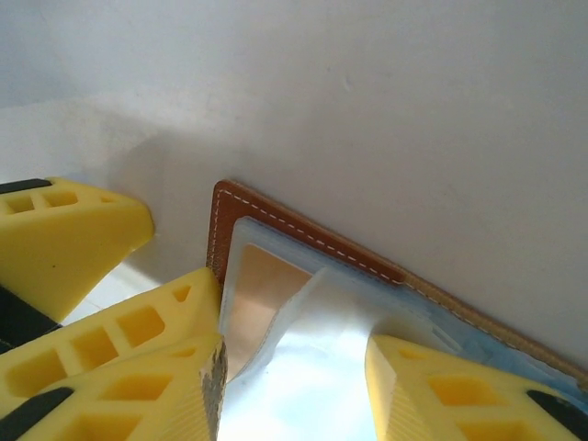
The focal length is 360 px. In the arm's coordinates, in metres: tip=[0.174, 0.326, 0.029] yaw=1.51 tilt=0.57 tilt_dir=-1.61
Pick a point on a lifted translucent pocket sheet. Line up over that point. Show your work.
Lifted translucent pocket sheet: pixel (321, 340)
Where the gripper would land: (316, 327)
Error right in the image ≈ 0.001 m
Error up in the image ≈ -0.005 m
Image right, in the arm's axes = (cos(yaw), sin(yaw)) = (cos(1.51), sin(1.51)) = (0.061, 0.998)
Image up, in the arm's axes = (-sin(yaw), cos(yaw)) = (-0.998, 0.061)
Move = error right · image right + error up · image up = 0.001 · (0.061, 0.998) + (-0.005) · (-0.998, 0.061) = (0.005, 0.001) m
Target = tip + move = (0.174, 0.326) + (0.005, 0.001) = (0.179, 0.327) m
Distance to move = √(0.005² + 0.001²) = 0.005 m
Already lined up (within 0.02 m)? 0.005 < 0.02, so yes
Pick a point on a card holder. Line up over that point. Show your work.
Card holder: pixel (303, 230)
Where the gripper would land: (316, 327)
Error right in the image ≈ -0.007 m
Error up in the image ≈ 0.027 m
Image right, in the arm's axes = (cos(yaw), sin(yaw)) = (cos(1.51), sin(1.51)) = (0.061, 0.998)
Image up, in the arm's axes = (-sin(yaw), cos(yaw)) = (-0.998, 0.061)
Move = error right · image right + error up · image up = -0.007 · (0.061, 0.998) + 0.027 · (-0.998, 0.061) = (-0.027, -0.005) m
Target = tip + move = (0.174, 0.326) + (-0.027, -0.005) = (0.147, 0.321) m
Distance to move = √((-0.027)² + (-0.005)²) = 0.027 m
Already lined up (within 0.02 m)? 0.027 ≥ 0.02, so no
